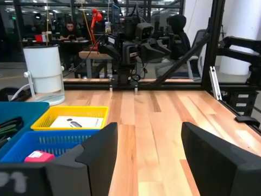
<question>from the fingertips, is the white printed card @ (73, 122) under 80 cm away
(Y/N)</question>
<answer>Y</answer>
